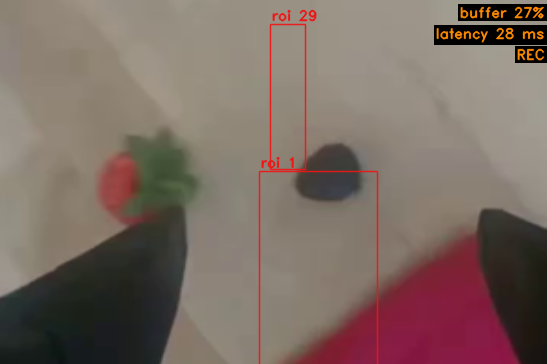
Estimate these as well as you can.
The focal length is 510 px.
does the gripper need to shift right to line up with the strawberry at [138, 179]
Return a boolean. False
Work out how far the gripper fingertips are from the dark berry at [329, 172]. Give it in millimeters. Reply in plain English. It's 90 mm.
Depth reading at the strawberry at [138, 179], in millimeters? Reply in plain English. It's 187 mm away.
